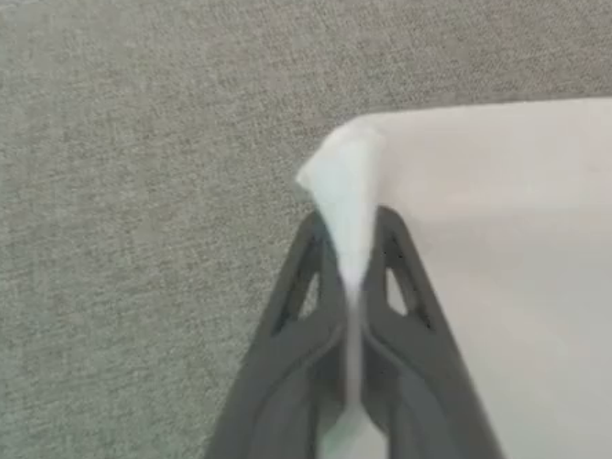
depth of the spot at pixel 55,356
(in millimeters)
151 mm.
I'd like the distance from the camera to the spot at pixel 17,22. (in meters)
0.186 m.
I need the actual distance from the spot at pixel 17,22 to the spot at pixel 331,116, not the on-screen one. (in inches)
3.5 in.
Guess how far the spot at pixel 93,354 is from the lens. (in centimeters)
15.1 cm.
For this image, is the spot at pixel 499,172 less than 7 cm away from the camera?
Nope.
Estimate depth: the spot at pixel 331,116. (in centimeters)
17.1 cm.
